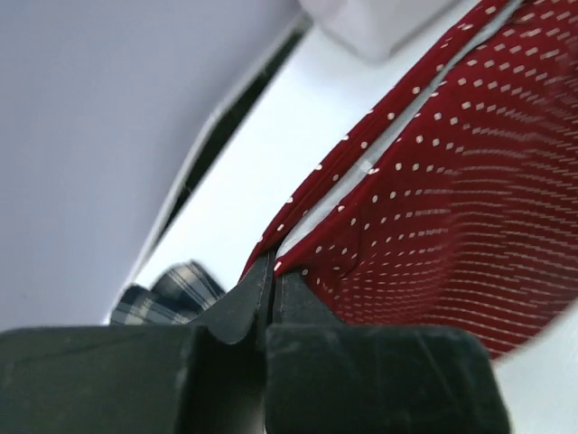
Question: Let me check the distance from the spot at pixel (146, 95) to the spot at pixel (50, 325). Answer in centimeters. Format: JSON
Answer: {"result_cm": 39.2}

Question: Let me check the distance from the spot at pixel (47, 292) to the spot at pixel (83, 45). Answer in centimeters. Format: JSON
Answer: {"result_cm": 35.8}

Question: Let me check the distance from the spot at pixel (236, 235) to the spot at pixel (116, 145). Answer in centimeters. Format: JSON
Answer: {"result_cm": 22.7}

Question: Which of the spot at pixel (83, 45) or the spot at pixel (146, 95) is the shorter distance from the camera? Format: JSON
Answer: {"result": "spot at pixel (83, 45)"}

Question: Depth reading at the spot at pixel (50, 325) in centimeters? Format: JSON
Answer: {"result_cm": 55.4}

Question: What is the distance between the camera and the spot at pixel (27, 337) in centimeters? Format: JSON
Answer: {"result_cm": 3.4}

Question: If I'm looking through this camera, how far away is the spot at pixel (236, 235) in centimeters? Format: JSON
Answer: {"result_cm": 57.6}

